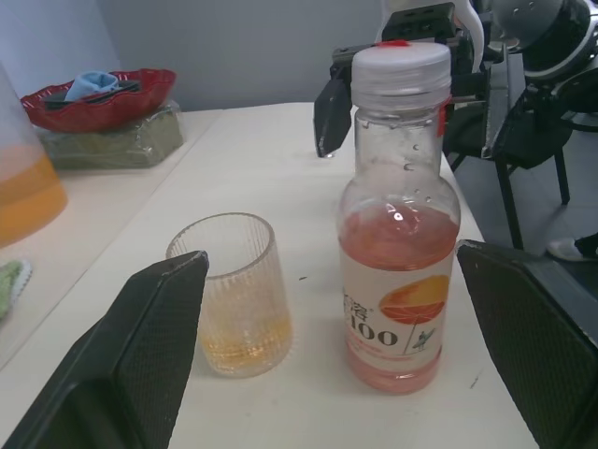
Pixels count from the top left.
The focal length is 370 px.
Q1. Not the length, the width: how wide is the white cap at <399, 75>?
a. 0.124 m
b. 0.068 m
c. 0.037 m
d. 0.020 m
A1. c.

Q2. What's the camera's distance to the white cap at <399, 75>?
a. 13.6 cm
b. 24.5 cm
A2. a.

